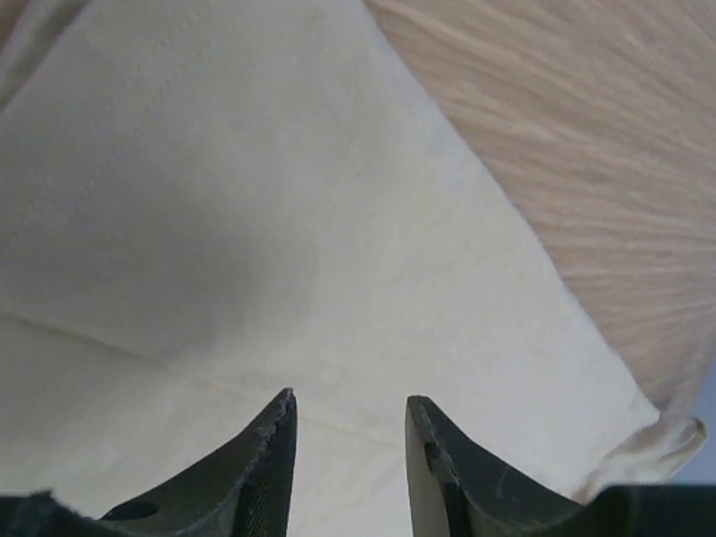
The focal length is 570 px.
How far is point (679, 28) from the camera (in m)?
0.29
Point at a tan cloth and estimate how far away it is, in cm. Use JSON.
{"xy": [200, 202], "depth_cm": 14.0}
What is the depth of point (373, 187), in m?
0.18
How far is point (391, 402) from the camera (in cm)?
22.9
